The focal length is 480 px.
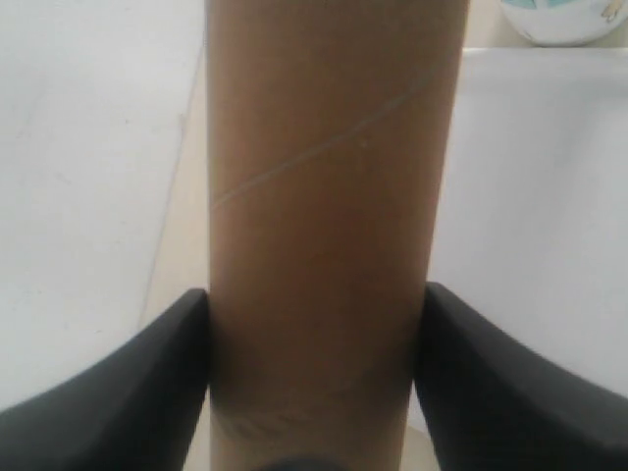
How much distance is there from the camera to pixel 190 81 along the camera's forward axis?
1.627 ft

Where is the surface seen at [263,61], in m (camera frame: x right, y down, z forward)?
(-0.009, -0.027, 0.087)

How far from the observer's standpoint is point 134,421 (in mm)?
78

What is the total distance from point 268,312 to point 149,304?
0.457 metres

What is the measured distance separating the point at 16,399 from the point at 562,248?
453 mm

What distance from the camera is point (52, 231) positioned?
1.361 feet

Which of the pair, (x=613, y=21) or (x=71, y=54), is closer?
(x=613, y=21)

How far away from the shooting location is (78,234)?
1.425ft

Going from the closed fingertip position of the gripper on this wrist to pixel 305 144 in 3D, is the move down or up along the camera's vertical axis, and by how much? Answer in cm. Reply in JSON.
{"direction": "up", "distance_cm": 4.5}

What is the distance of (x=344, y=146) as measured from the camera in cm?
9.0

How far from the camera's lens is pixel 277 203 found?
3.68 inches

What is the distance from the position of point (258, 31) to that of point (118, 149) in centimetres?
39.7

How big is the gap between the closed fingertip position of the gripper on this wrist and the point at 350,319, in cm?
2.3

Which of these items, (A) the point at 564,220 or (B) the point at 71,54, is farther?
(B) the point at 71,54

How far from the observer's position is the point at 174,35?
46.5cm

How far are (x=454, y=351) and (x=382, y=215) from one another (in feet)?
0.106

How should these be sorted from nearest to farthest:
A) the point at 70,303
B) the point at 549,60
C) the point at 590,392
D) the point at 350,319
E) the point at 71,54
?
the point at 590,392 → the point at 350,319 → the point at 549,60 → the point at 71,54 → the point at 70,303

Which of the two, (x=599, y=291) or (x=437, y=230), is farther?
(x=437, y=230)

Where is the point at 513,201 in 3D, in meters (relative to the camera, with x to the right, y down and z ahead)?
(0.131, -0.008, 0.316)

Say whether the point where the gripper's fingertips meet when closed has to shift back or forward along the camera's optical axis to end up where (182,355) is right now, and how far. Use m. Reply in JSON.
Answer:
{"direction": "back", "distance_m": 0.019}

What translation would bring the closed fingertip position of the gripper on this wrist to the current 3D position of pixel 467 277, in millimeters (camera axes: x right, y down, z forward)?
(103, 11, 206)

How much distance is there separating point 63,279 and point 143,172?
121mm

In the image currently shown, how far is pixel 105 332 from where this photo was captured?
485 mm

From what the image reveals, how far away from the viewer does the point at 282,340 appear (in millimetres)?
88

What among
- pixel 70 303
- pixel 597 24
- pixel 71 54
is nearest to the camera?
pixel 597 24

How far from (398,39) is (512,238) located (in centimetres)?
25.9

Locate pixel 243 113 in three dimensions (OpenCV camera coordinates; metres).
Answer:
(-0.013, -0.019, 0.092)
